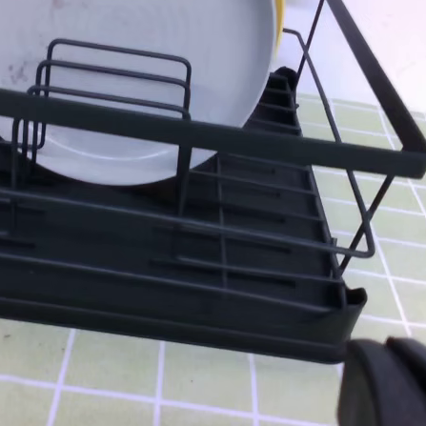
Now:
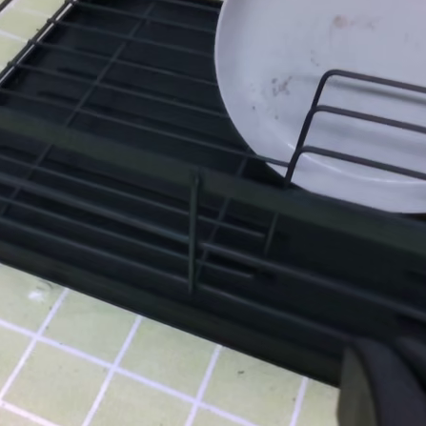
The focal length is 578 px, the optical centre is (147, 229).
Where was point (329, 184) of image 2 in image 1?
[78, 165]
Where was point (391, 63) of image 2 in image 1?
[108, 42]
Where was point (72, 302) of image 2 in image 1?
out of view
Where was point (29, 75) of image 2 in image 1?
out of view
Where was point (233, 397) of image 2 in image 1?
[0, 359]
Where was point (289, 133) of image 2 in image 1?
hidden
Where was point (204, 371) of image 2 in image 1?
out of view
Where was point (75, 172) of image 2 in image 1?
out of view
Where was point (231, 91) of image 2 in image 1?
out of view
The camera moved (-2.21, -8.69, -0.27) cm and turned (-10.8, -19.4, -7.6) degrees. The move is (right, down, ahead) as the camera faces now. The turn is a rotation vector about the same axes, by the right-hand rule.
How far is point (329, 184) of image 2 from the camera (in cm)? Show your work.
Match in image 1: (78, 165)
Lens distortion: small
Without the rotation = (78, 165) rotated by (10.8, 19.4, 7.6) degrees = (295, 52)
Parallax in y = 52 - 184 = -132 px
Pixels from centre = 52 - 229 = -177 px
Depth = (focal length × move down - pixels from centre × move ahead) / parallax = (578 × (-8.69) - (-177) × (-0.27)) / (-132) = (-5022.82 - 47.79) / (-132) = -5070.61 / (-132) = 38.4 cm
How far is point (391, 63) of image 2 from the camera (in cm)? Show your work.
Match in image 1: (108, 42)
Lens distortion: small
Without the rotation = (108, 42) rotated by (10.8, 19.4, 7.6) degrees = (350, -91)
Parallax in y = -91 - 63 = -154 px
Pixels from centre = -91 - 229 = -320 px
Depth = (focal length × move down - pixels from centre × move ahead) / parallax = (578 × (-8.69) - (-320) × (-0.27)) / (-154) = (-5022.82 - 86.4) / (-154) = -5109.22 / (-154) = 33.2 cm
